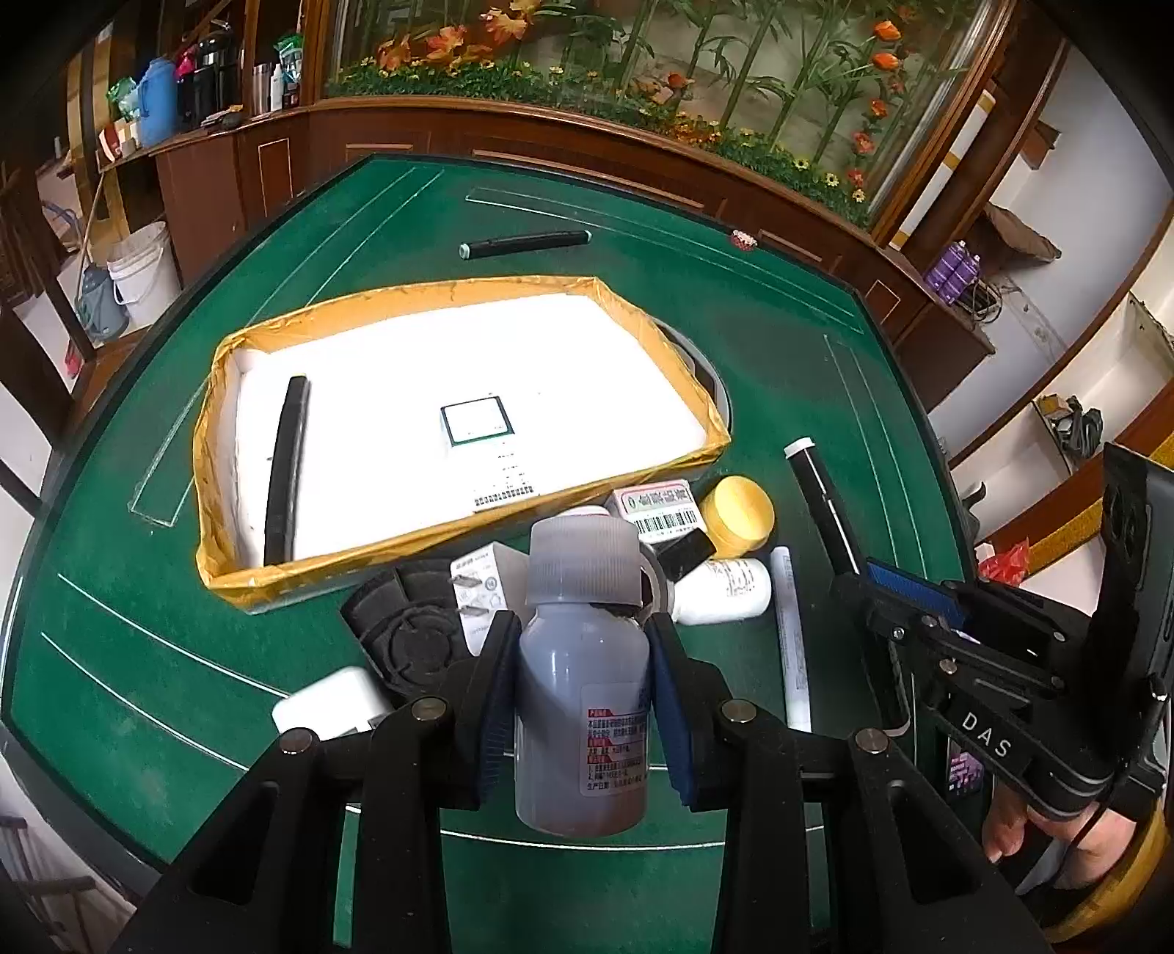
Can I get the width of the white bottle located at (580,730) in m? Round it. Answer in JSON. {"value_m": 0.03}
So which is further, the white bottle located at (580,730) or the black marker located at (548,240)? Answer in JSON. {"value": "black marker"}
